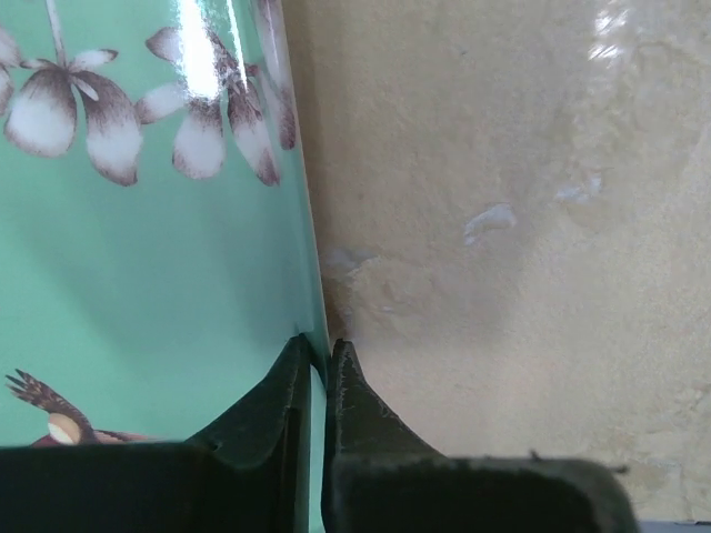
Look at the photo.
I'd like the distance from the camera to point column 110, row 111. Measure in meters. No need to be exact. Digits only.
0.11

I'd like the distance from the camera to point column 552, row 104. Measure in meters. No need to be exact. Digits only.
0.10

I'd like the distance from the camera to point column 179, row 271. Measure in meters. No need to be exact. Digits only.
0.14

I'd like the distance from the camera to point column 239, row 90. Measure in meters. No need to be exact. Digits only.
0.10

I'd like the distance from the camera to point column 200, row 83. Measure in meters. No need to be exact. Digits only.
0.10

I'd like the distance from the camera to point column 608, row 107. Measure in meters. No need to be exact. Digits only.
0.10

